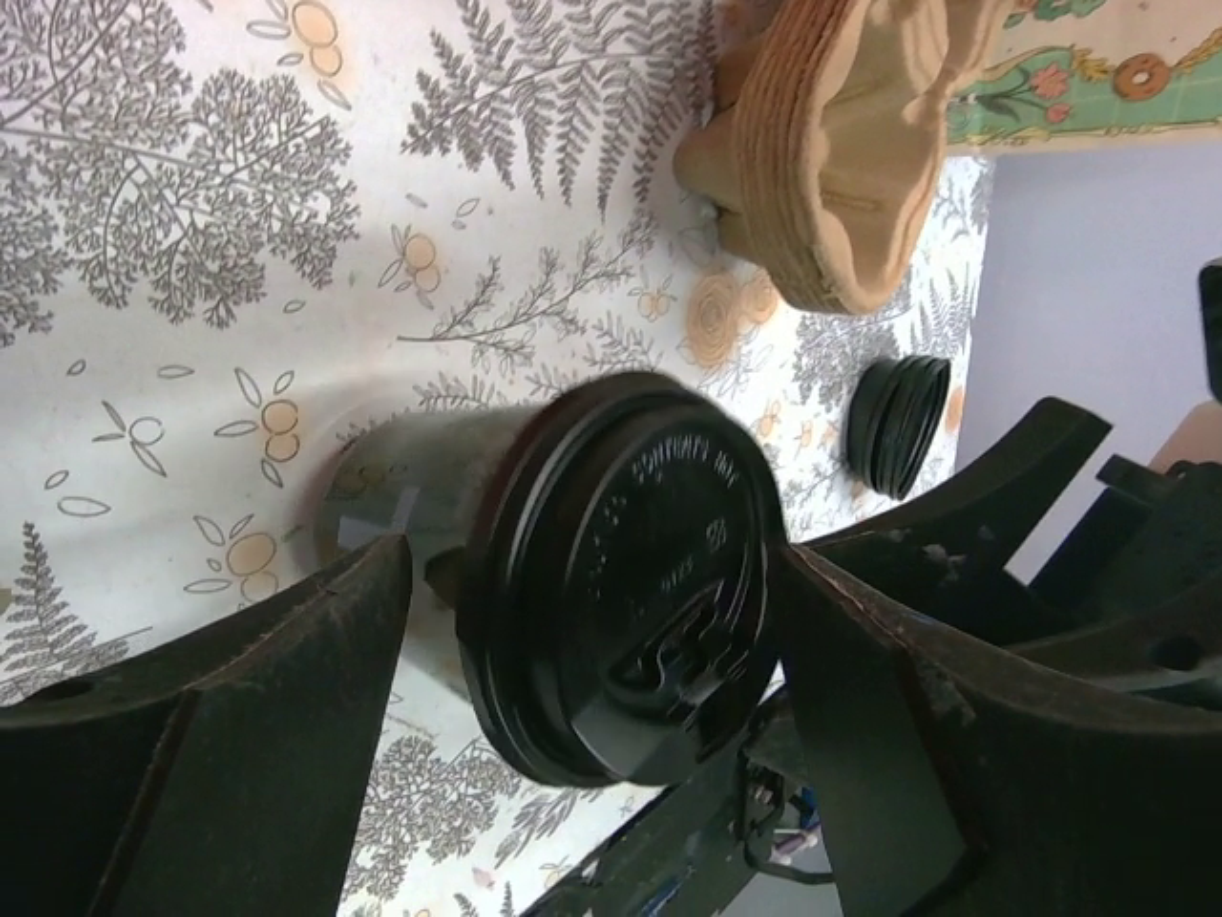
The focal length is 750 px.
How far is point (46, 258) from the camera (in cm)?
15.0
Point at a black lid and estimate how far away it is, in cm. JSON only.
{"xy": [617, 663], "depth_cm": 14.4}
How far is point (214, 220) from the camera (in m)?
0.172
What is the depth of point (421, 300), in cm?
21.7
